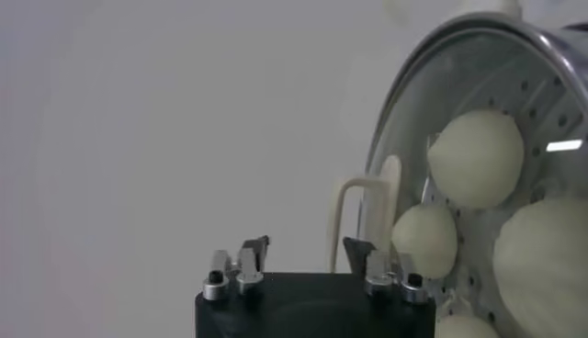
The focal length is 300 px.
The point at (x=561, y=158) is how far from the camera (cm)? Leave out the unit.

18.8

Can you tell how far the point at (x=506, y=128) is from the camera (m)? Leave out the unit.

0.217

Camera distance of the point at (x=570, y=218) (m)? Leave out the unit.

0.147

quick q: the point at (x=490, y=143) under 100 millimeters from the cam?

No.

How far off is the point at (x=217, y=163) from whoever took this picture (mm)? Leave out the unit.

499

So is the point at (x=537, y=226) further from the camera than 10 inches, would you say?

No.

